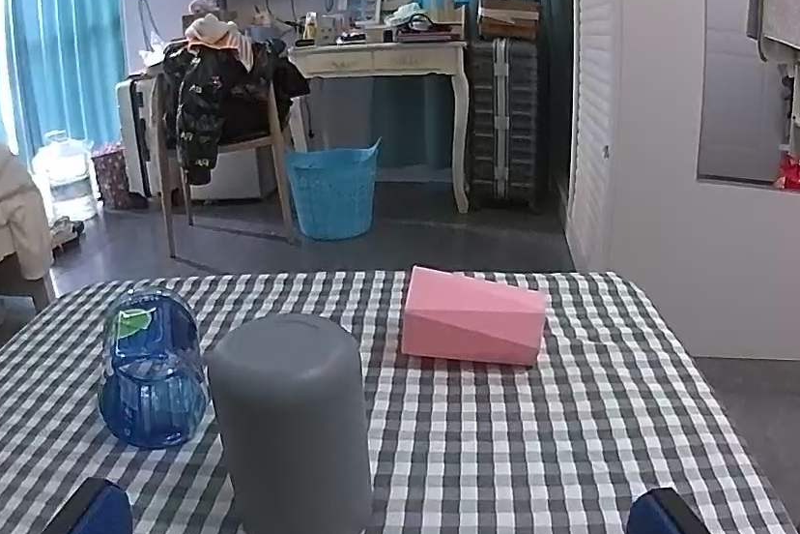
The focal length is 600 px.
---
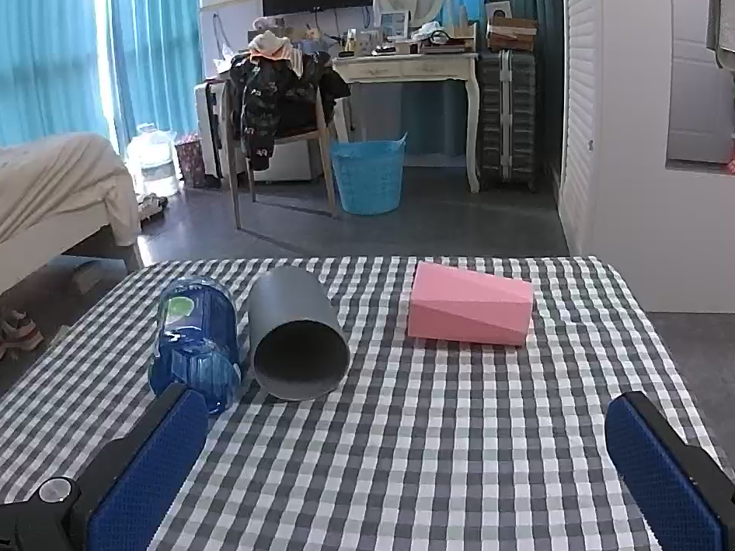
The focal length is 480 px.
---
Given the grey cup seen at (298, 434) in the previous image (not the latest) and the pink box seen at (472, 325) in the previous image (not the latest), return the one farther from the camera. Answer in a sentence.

The pink box sits farther back.

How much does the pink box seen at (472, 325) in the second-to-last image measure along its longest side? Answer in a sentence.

It comes to about 9.7 cm.

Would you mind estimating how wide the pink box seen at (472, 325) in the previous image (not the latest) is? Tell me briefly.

Roughly 5.9 cm.

